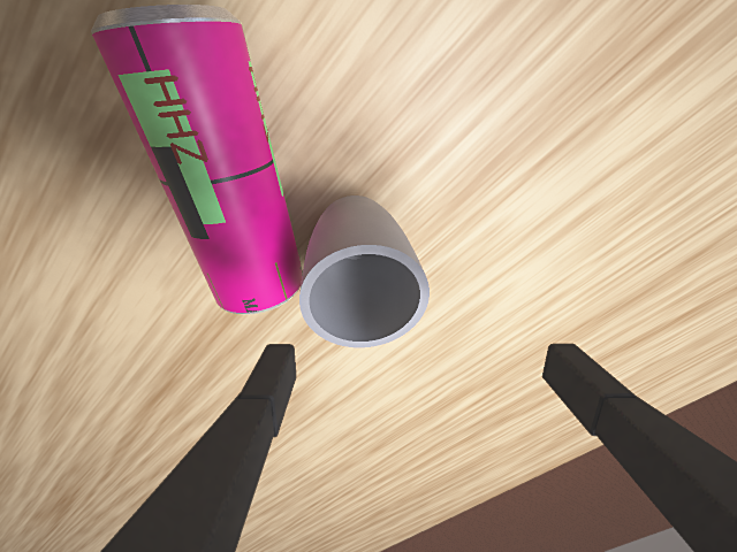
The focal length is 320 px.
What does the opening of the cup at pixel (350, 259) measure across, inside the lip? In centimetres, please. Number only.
5.2
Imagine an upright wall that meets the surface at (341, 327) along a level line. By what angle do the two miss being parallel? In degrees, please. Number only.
0
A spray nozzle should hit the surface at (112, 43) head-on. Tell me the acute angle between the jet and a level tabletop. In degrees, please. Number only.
61
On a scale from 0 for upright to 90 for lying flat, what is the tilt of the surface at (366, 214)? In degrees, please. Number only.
4
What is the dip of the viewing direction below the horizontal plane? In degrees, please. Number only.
55
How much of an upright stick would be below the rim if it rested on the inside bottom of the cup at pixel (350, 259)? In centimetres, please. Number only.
7.2
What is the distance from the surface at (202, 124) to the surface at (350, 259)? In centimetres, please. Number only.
11.8
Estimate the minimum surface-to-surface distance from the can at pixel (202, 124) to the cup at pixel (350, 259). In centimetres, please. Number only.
0.7
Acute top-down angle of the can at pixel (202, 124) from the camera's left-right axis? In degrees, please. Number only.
85
